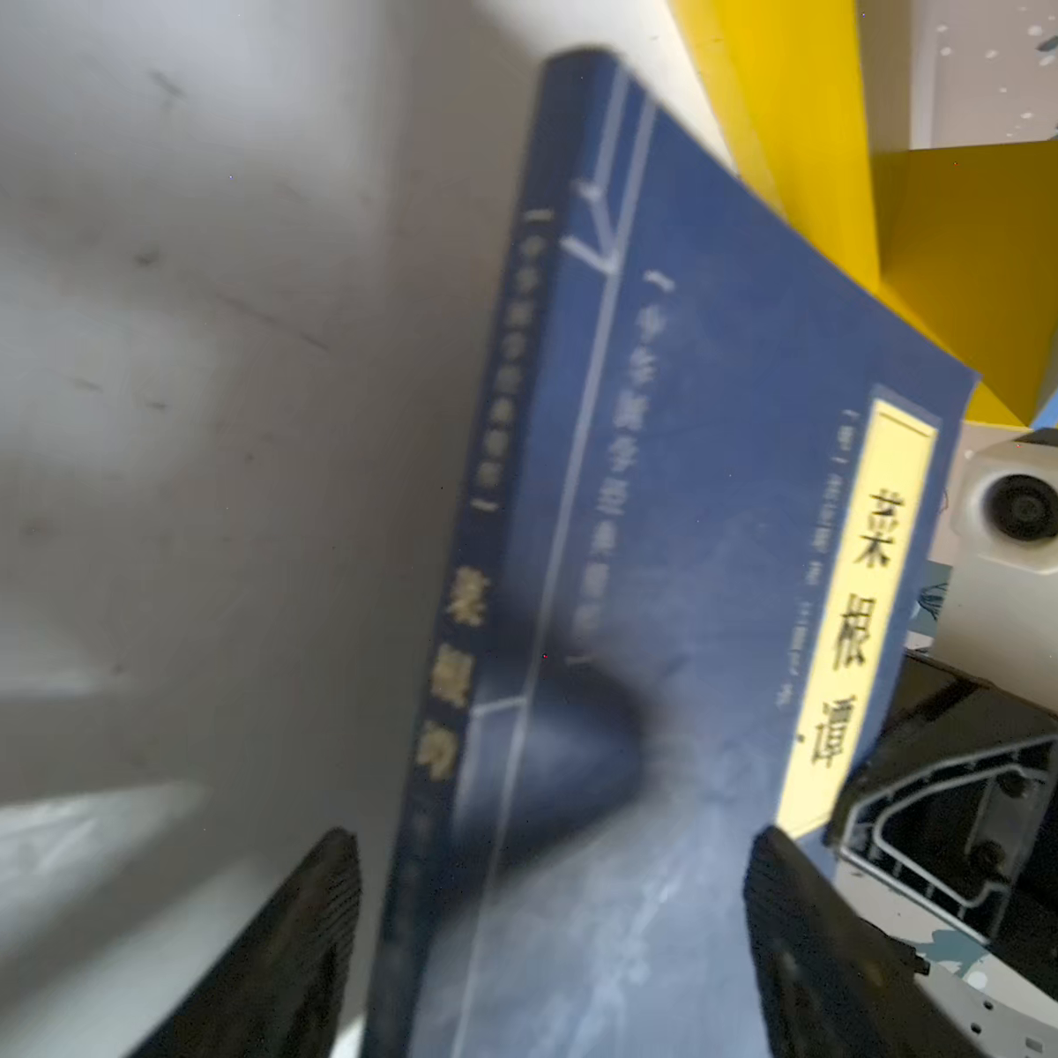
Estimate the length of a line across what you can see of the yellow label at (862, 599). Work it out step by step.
True span ~ 9.4 cm
Endpoints: (816, 829), (901, 409)
Span in pixels = sqrt((901 - 816)**2 + (829 - 409)**2) = 429 px
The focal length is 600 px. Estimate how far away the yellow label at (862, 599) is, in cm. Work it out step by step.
Distance = focal length * true span / span in pixels = 600 * 9.4 / 429 = 13.1 cm
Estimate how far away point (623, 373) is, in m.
0.075
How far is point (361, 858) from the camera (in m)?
0.123
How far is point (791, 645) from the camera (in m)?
0.118
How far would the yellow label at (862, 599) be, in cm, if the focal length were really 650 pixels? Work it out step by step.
Distance = focal length * true span / span in pixels = 650 * 9.4 / 429 = 14.2 cm
